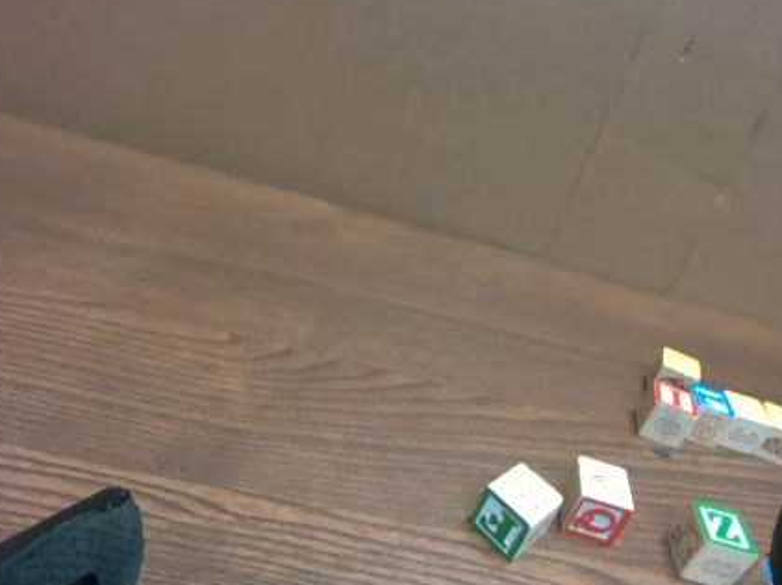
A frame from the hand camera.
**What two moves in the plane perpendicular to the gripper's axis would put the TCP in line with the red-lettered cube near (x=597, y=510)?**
Right by 7.9 cm, then down by 16.0 cm.

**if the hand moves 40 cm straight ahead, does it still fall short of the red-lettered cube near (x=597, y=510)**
No.

